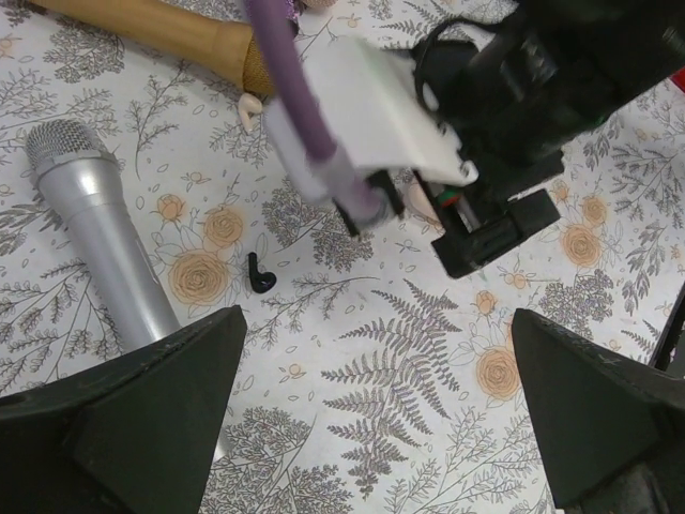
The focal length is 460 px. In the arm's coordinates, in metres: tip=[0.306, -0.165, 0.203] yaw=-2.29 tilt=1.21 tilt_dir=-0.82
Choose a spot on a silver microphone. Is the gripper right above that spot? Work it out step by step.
Silver microphone: at (75, 177)
Spot straight below the gripper: (309, 371)
Offset right in the image ≈ -0.152 m
Offset up in the image ≈ 0.105 m
Image right, in the arm's axes = (cos(yaw), sin(yaw)) = (cos(-2.29), sin(-2.29)) = (-0.659, -0.752)
Image up, in the arm's axes = (-sin(yaw), cos(yaw)) = (0.752, -0.659)
Move = offset right × image right + offset up × image up = -0.152 × (-0.659, -0.752) + 0.105 × (0.752, -0.659) = (0.179, 0.045) m
Target = tip + move = (0.306, -0.165) + (0.179, 0.045) = (0.485, -0.120) m
Length of the move = √(0.179² + 0.045²) = 0.185 m
Lined up (within 0.02 m)? 0.185 ≥ 0.02, so no
